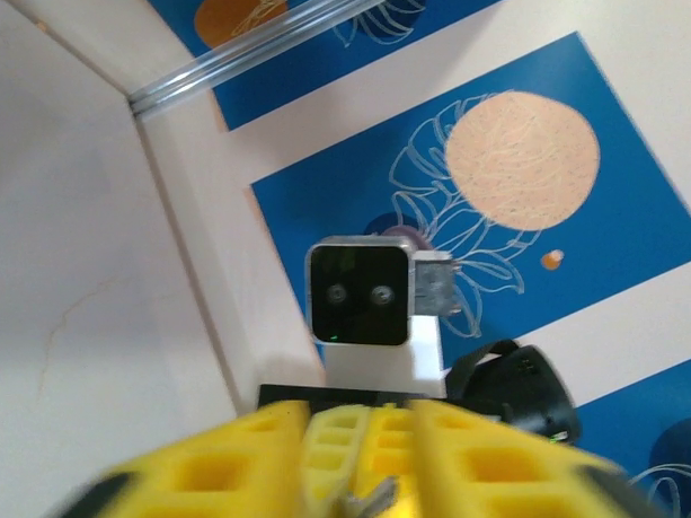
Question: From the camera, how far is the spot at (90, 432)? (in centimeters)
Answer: The estimated depth of the spot at (90, 432) from the camera is 37.5cm.

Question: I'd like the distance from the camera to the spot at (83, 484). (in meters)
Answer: The spot at (83, 484) sits 0.347m from the camera.

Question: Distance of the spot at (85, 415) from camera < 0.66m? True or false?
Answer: True.

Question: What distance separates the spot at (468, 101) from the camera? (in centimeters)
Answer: In this image, the depth of the spot at (468, 101) is roughly 75.4cm.

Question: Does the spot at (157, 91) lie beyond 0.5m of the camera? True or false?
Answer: True.

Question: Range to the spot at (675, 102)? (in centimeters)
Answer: In camera coordinates, the spot at (675, 102) has a depth of 70.8cm.

